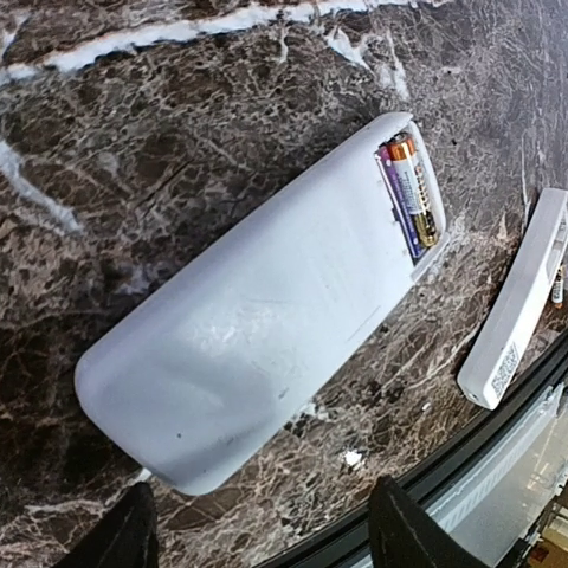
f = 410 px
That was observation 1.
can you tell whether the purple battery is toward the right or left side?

Right

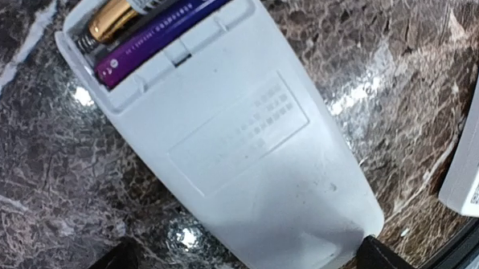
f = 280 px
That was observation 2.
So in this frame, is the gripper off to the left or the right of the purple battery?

Right

